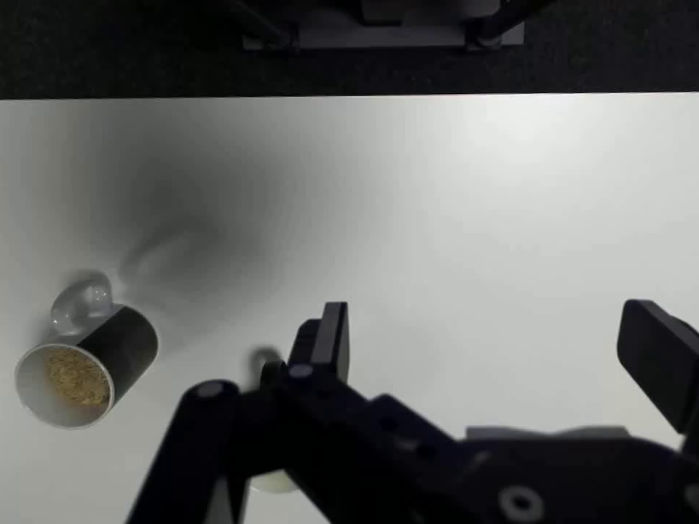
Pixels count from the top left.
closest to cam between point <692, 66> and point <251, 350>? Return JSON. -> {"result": "point <251, 350>"}
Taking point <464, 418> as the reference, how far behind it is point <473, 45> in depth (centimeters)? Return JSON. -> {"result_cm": 55.9}
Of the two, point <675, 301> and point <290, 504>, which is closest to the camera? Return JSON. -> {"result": "point <675, 301>"}
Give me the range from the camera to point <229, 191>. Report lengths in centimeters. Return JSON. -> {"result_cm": 51.8}
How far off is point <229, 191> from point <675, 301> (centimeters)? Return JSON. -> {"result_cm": 49.0}
